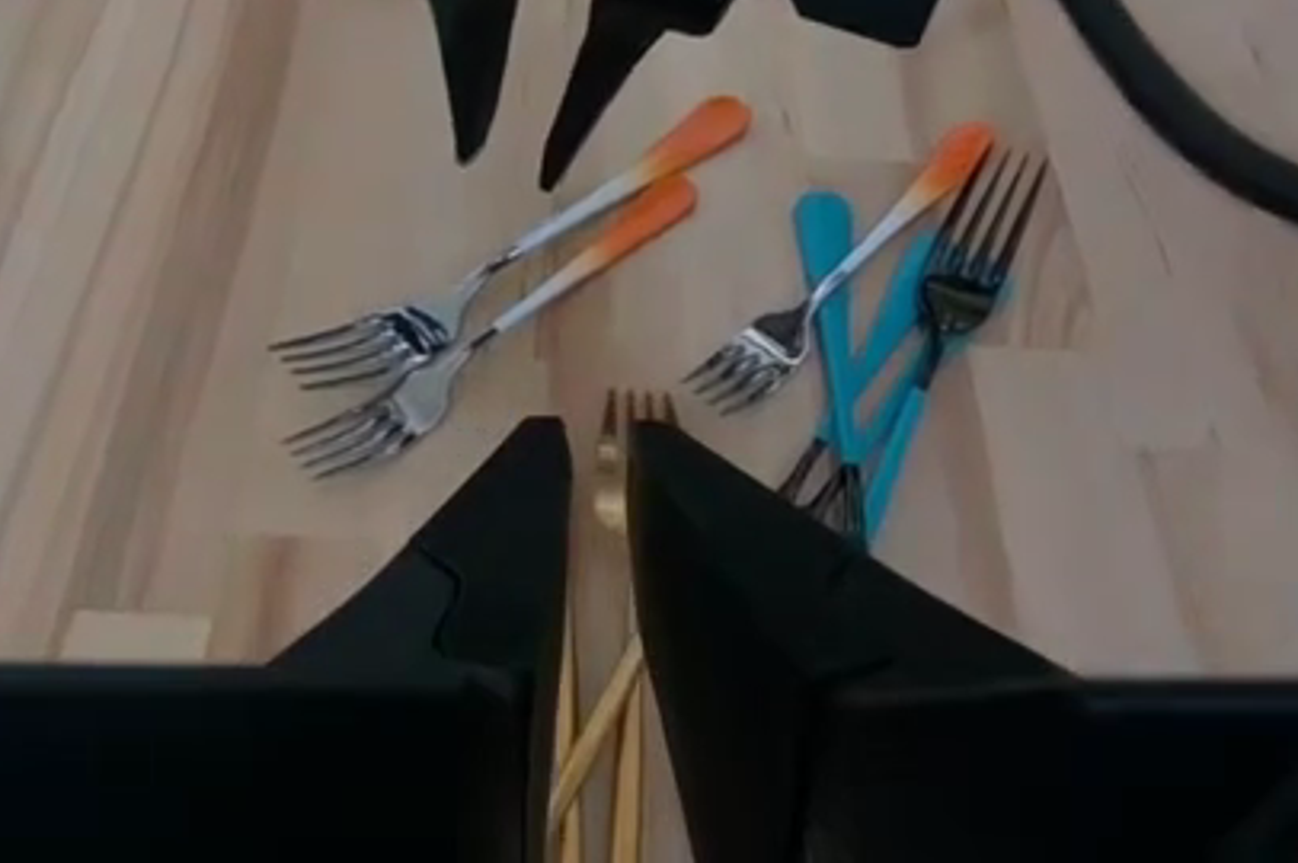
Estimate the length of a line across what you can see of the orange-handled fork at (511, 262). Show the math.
Actual size ≈ 18.9 cm
Edges: (304, 379), (747, 130)
Size in pixels = sqrt((747 - 304)^2 + (379 - 130)^2) = 508 px
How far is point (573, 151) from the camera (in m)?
0.289
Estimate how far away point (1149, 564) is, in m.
0.302
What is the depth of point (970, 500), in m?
0.314
